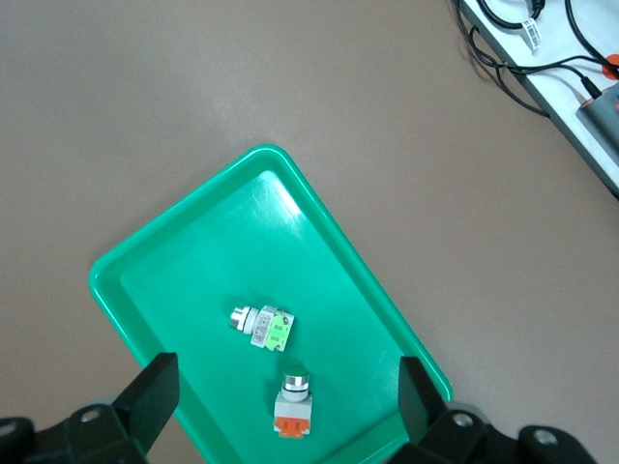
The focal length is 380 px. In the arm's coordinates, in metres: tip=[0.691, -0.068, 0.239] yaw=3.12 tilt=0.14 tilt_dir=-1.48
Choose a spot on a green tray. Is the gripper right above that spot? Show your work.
Green tray: pixel (252, 239)
Spot straight below the gripper: (307, 304)
Error right in the picture ≈ -0.058 m
Error up in the picture ≈ 0.071 m
Picture right, in the arm's axes = (cos(yaw), sin(yaw)) = (cos(3.12), sin(3.12)) = (-1.000, 0.022)
Picture up, in the arm's axes = (-sin(yaw), cos(yaw)) = (-0.022, -1.000)
Move = error right × picture right + error up × picture up = -0.058 × (-1.000, 0.022) + 0.071 × (-0.022, -1.000) = (0.056, -0.072) m
Goal = tip + move = (0.691, -0.068) + (0.056, -0.072) = (0.747, -0.140) m
Length of the move = √(0.056² + (-0.072)²) = 0.091 m
Lined up (within 0.02 m)? 0.091 ≥ 0.02, so no
